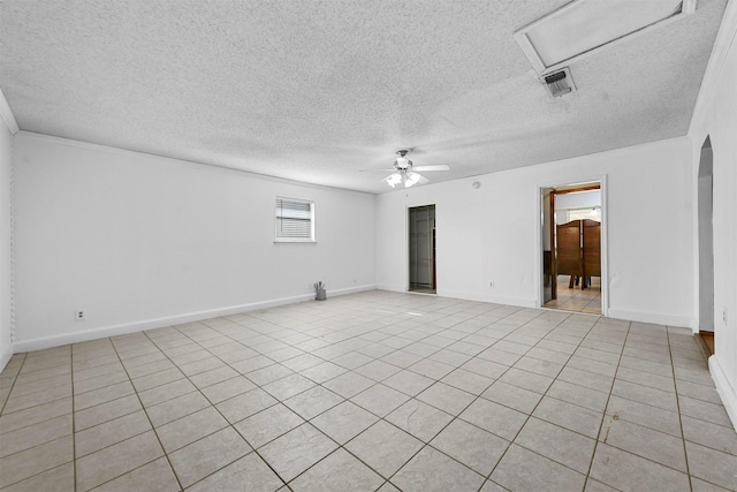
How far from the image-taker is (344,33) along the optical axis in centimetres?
191

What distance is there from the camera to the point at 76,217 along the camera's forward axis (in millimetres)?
3729

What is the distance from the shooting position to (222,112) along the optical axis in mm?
3021

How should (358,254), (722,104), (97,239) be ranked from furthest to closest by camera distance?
(358,254), (97,239), (722,104)

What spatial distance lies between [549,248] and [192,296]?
6.53 metres

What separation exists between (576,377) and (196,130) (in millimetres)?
4653

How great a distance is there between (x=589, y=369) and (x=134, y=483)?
3432 mm

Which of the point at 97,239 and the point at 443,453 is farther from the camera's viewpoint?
the point at 97,239

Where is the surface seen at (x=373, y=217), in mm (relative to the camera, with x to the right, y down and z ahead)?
(138, -765, 7867)

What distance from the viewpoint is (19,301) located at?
3363mm

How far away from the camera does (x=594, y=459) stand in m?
1.61

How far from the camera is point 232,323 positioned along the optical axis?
4.55 meters

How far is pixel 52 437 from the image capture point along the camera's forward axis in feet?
6.13

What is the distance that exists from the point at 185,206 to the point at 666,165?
698 cm

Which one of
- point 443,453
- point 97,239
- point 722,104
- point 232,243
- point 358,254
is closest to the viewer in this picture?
point 443,453

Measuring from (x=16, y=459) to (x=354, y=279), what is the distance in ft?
19.4

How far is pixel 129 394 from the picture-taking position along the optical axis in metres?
2.40

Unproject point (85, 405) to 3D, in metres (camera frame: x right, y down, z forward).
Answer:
(-2.15, 1.21, 2.25)

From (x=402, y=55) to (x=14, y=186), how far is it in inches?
177

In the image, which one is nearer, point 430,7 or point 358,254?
point 430,7

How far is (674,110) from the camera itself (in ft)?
10.3

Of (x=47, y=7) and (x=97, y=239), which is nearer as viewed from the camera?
(x=47, y=7)

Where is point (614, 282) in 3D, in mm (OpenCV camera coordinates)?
(3678, 551, 4430)
